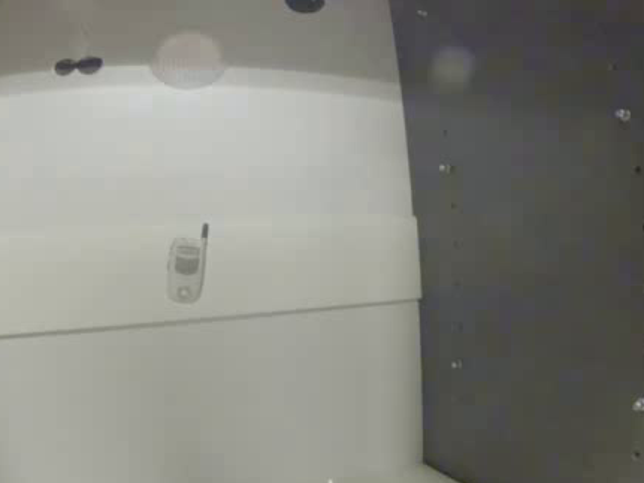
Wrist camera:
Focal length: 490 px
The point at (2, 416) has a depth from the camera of 10 in.
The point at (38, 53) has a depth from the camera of 12 in.
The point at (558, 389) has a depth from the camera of 10 in.
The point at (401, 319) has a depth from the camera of 15 in.
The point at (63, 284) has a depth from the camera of 11 in.
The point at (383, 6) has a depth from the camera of 17 in.
